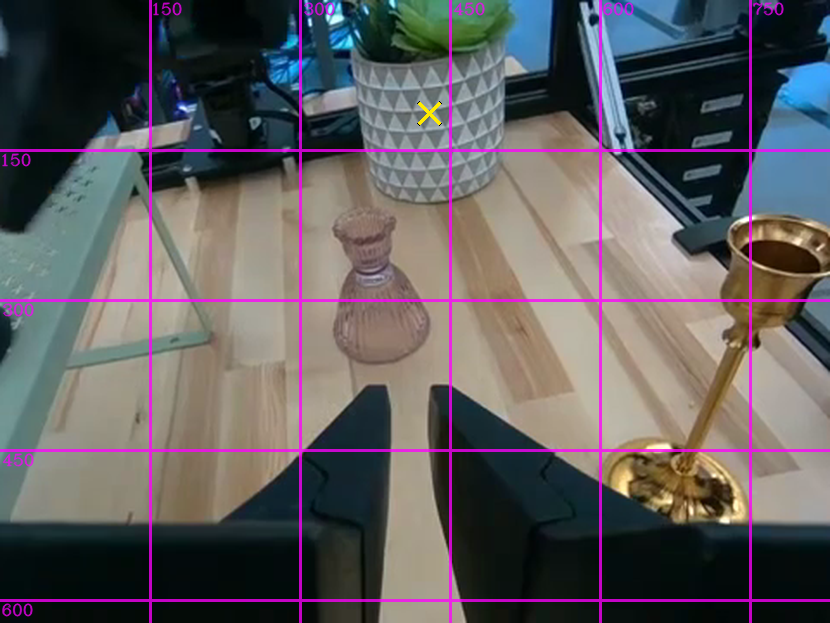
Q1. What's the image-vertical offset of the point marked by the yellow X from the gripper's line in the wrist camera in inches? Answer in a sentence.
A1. In the gripper frame, the vertical correction needed to align with the point marked by the yellow X is 2.2 in up.

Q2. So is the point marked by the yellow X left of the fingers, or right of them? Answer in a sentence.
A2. With respect to the fingers, the point marked by the yellow X is located on the right.

